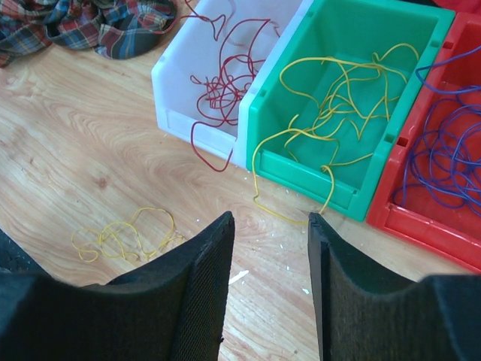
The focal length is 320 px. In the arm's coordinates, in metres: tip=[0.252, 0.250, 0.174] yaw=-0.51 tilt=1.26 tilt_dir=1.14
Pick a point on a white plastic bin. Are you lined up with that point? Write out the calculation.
White plastic bin: pixel (189, 58)
Spot straight below the gripper: (320, 264)
Gap right in the picture ~ -0.123 m
Gap up in the picture ~ 0.205 m
Picture right, in the arm's axes = (cos(yaw), sin(yaw)) = (cos(-0.51), sin(-0.51)) = (0.873, -0.488)
Picture up, in the arm's axes = (-sin(yaw), cos(yaw)) = (0.488, 0.873)
Move = gap right * picture right + gap up * picture up = -0.123 * (0.873, -0.488) + 0.205 * (0.488, 0.873) = (-0.007, 0.239) m
New position = tip + move = (0.252, 0.250) + (-0.007, 0.239) = (0.245, 0.489) m
Distance to move = sqrt((-0.007)**2 + 0.239**2) = 0.239 m
Lined up (within 0.02 m)? 0.239 >= 0.02, so no
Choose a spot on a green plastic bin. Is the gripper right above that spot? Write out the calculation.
Green plastic bin: pixel (350, 29)
Spot straight below the gripper: (320, 264)
Gap right in the picture ~ 0.045 m
Gap up in the picture ~ 0.217 m
Picture right, in the arm's axes = (cos(yaw), sin(yaw)) = (cos(-0.51), sin(-0.51)) = (0.873, -0.488)
Picture up, in the arm's axes = (-sin(yaw), cos(yaw)) = (0.488, 0.873)
Move = gap right * picture right + gap up * picture up = 0.045 * (0.873, -0.488) + 0.217 * (0.488, 0.873) = (0.145, 0.167) m
New position = tip + move = (0.252, 0.250) + (0.145, 0.167) = (0.397, 0.417) m
Distance to move = sqrt(0.145**2 + 0.167**2) = 0.221 m
Lined up (within 0.02 m)? 0.221 >= 0.02, so no
